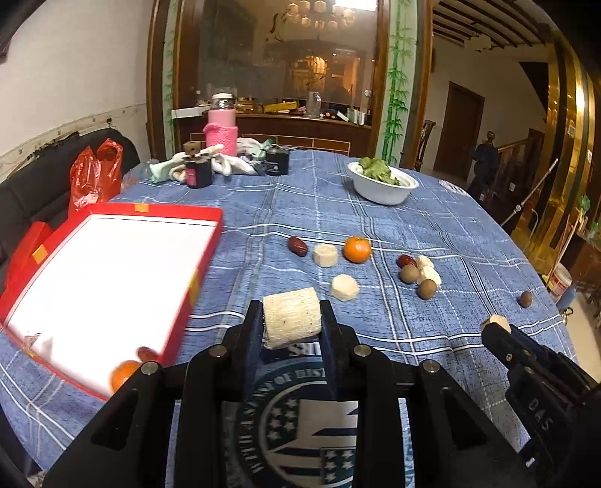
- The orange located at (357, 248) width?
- Approximately 3.3cm.
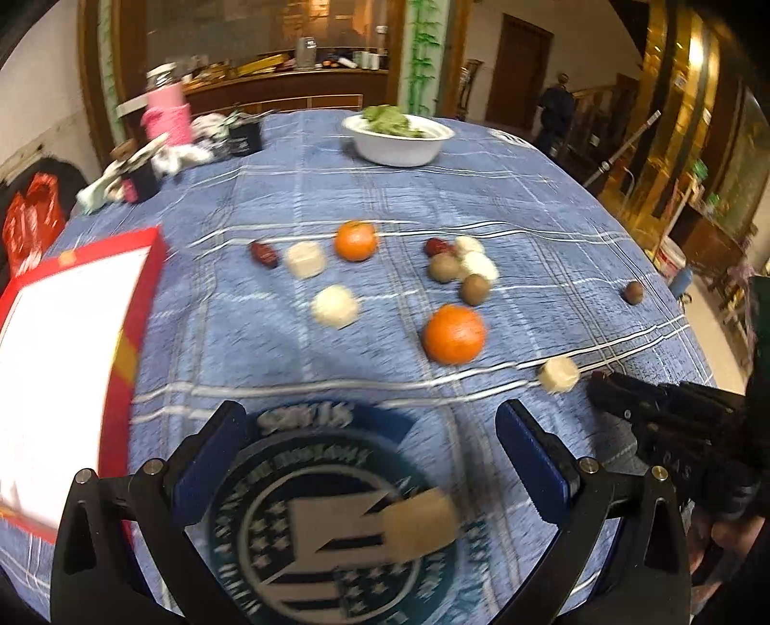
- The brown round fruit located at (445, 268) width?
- Approximately 2.3cm.
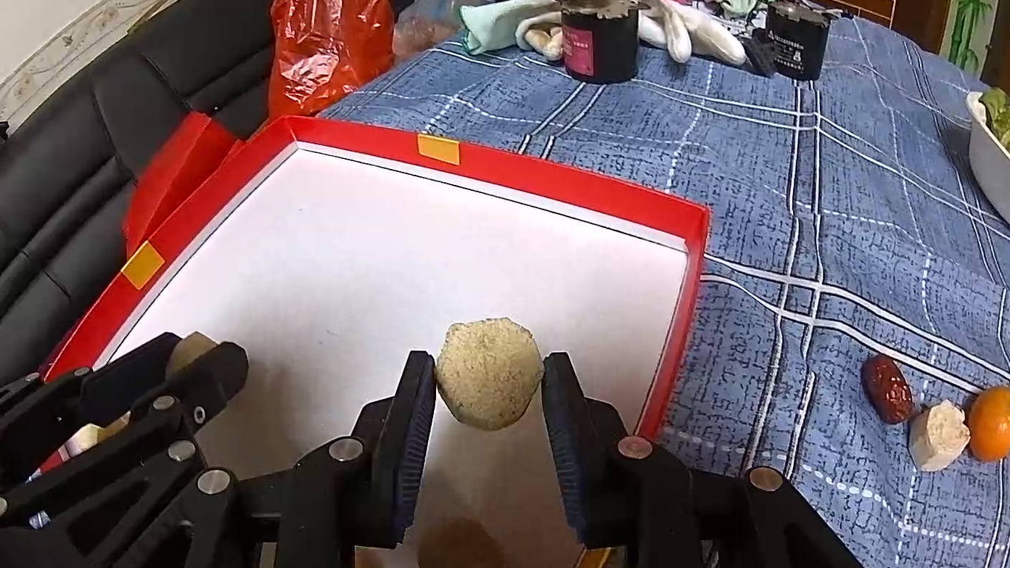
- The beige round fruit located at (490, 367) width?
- Approximately 2.7cm.
